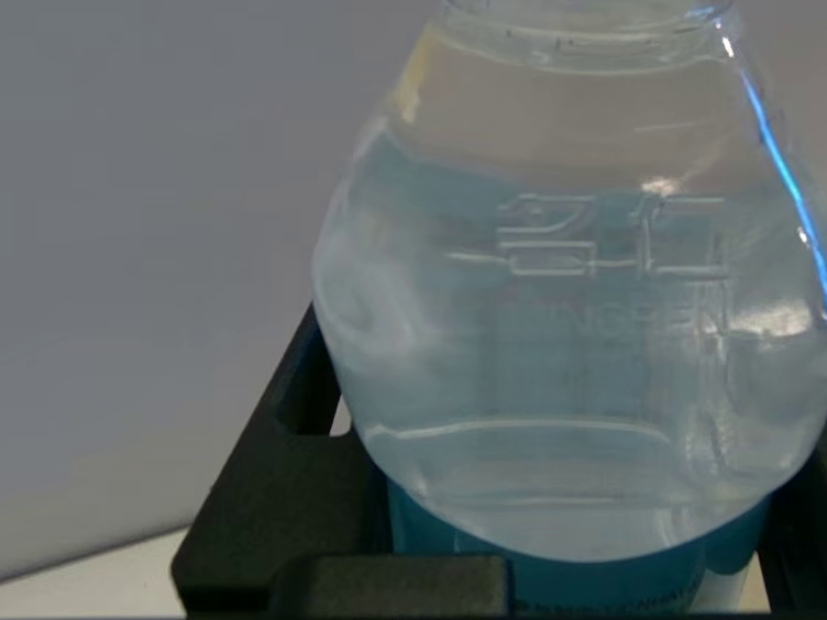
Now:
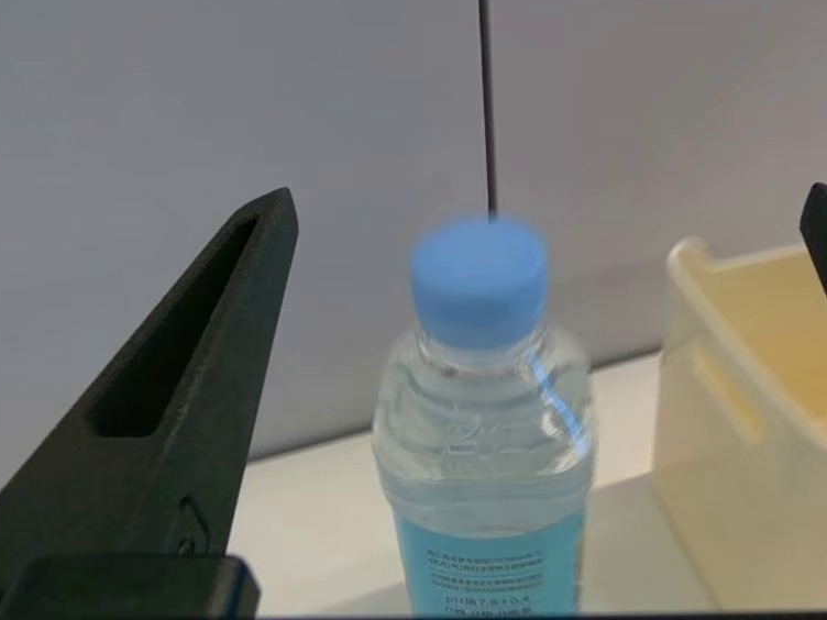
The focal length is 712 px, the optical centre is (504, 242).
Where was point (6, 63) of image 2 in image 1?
[63, 192]
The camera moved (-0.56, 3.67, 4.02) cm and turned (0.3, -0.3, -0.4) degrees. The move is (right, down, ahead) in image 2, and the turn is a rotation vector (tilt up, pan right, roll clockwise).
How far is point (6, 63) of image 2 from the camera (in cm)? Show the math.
Same point in image 1: (63, 192)
Lens distortion: small
Corrected for the turn = (63, 192) rotated by (-0.3, 0.3, 0.4) degrees = (69, 193)
Parallax in y = 193 - 63 = 130 px
Pixels from centre = 193 - 242 = -49 px
Depth = (focal length · move down - pixels from centre · move ahead) / parallax = (712 · 3.67 - (-49) · 4.02) / 130 = (2613.04 - (-196.98)) / 130 = 2810.02 / 130 = 21.6 cm
